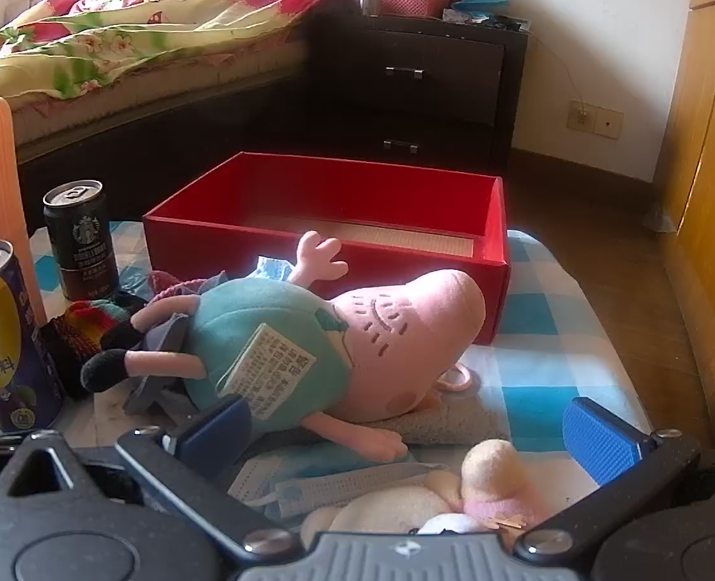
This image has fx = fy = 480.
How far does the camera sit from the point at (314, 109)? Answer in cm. roughly 115 cm
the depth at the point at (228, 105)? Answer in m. roughly 0.89 m
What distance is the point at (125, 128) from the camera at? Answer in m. roughly 0.66 m
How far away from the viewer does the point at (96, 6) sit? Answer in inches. roughly 45 in
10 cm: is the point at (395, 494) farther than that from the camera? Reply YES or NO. YES
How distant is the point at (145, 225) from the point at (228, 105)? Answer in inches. roughly 25 in
